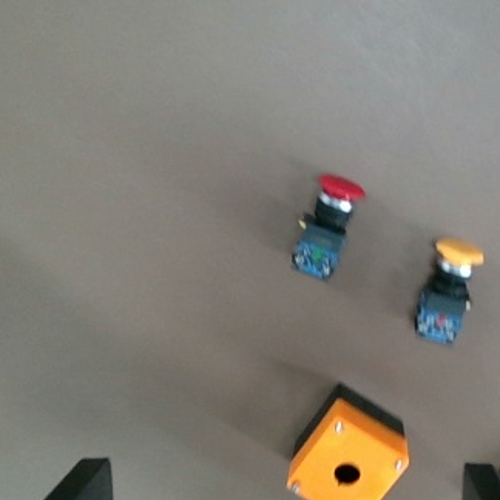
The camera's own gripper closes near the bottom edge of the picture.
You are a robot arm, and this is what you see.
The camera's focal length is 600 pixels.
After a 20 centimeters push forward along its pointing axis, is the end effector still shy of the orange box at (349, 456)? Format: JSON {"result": true}
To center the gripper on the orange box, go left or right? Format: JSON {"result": "right"}
